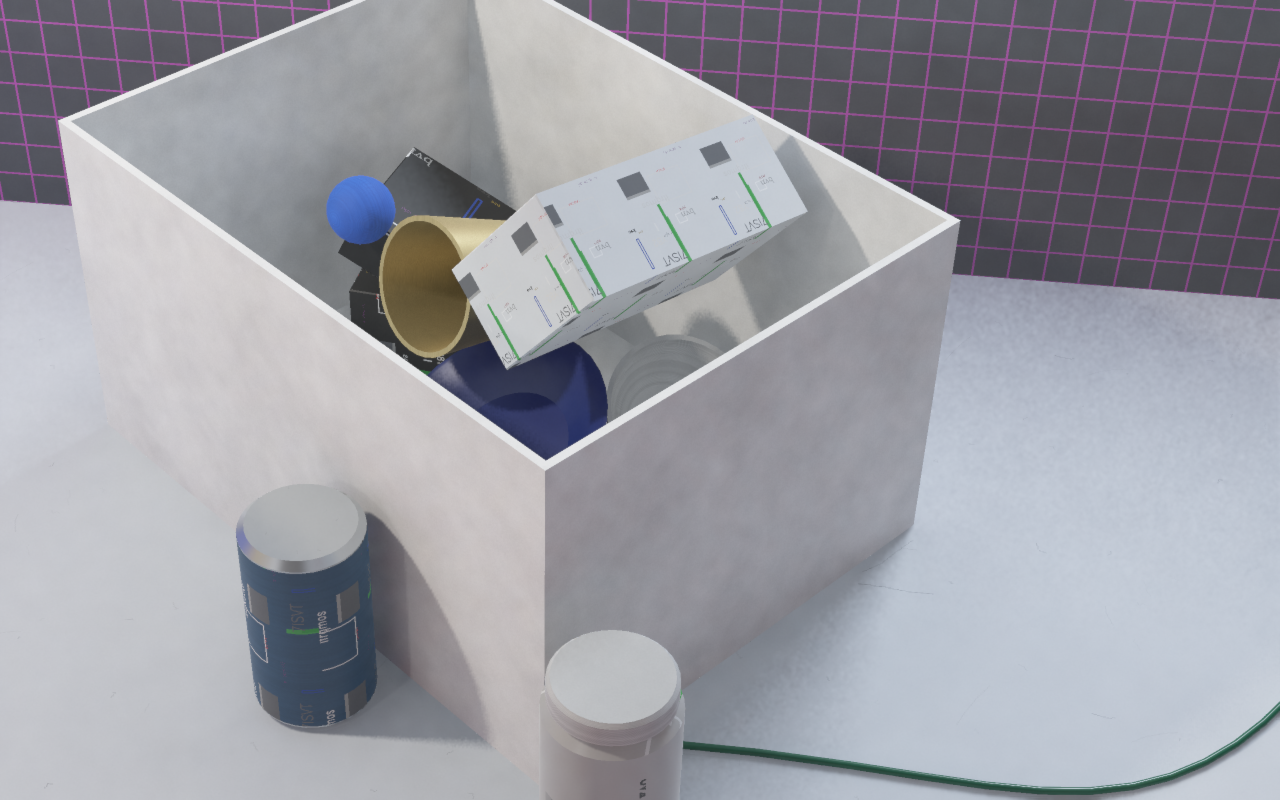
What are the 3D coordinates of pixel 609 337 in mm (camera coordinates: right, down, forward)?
(-20, -41, 1400)

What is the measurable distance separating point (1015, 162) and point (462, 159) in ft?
1.527

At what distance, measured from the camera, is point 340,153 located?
1346 millimetres

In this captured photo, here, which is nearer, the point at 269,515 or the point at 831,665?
the point at 269,515

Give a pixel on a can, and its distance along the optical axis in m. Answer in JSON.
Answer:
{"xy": [308, 604], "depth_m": 1.070}

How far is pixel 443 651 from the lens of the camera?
1.120m

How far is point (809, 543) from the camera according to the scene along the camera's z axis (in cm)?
118.7

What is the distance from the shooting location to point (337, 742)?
3.692 feet

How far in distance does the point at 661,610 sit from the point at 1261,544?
0.396 metres

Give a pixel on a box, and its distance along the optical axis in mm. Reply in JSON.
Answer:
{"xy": [627, 239], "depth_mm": 1096}

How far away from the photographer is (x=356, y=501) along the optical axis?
1.118 m

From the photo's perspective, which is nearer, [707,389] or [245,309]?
[707,389]

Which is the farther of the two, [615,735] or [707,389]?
[707,389]

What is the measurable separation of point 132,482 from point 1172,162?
2.732 ft

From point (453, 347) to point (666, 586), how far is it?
186mm

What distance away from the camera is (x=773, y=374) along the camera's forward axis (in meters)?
1.070

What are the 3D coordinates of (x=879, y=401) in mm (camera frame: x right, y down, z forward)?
(131, 1, 1166)

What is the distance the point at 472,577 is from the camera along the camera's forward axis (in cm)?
106.1

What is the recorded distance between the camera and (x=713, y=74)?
5.327 ft
